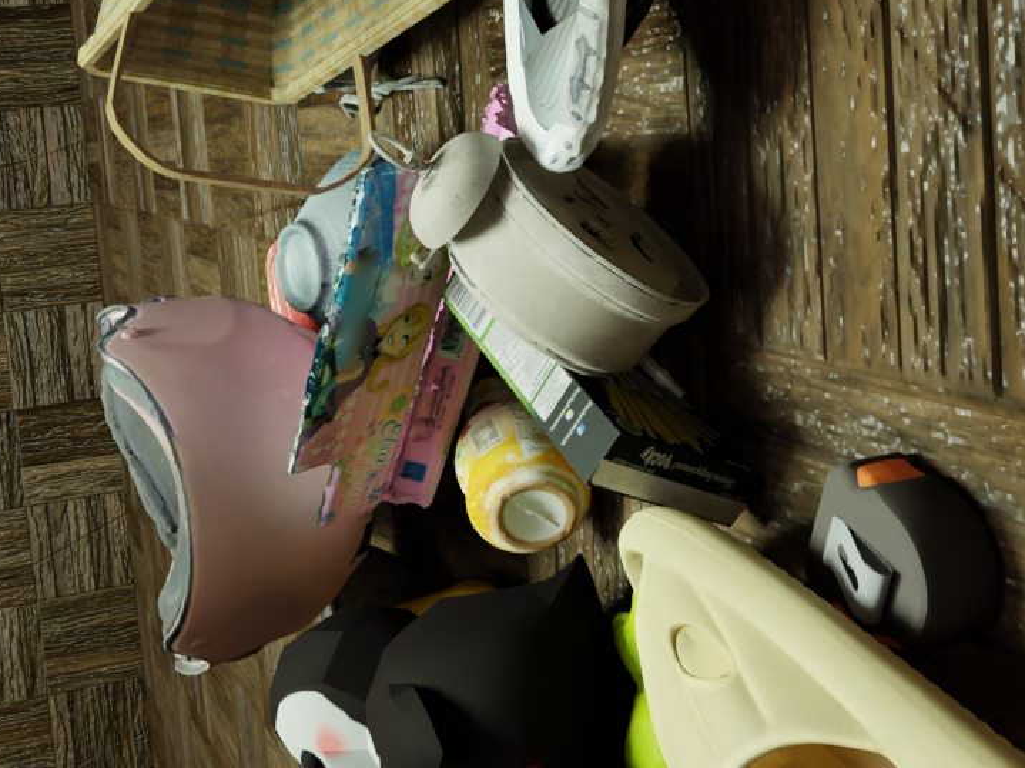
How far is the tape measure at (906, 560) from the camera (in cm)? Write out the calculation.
Edges: (807, 555), (1002, 555)
Actual size ≈ 6.4 cm
Size in the image = 1002 - 807 = 195 px
Focal length ≈ 1310 px
Distance = focal length × actual size / size in the image = 1310 × 6.4 / 195 = 43.0 cm
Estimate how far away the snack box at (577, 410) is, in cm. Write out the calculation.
Edges: (449, 281), (733, 524)
Actual size ≈ 16.2 cm
Size in the image = √((733 - 449)² + (524 - 281)²) = 374 px
Distance = focal length × actual size / size in the image = 1310 × 16.2 / 374 = 56.7 cm
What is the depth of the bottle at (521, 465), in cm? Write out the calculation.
Edges: (473, 392), (579, 526)
Actual size ≈ 8.9 cm
Size in the image = √((579 - 473)² + (526 - 392)²) = 171 px
Distance = focal length × actual size / size in the image = 1310 × 8.9 / 171 = 68.2 cm
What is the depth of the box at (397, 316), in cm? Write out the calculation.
Edges: (411, 168), (330, 518)
Actual size ≈ 18.3 cm
Size in the image = √((411 - 330)² + (518 - 168)²) = 359 px
Distance = focal length × actual size / size in the image = 1310 × 18.3 / 359 = 66.8 cm
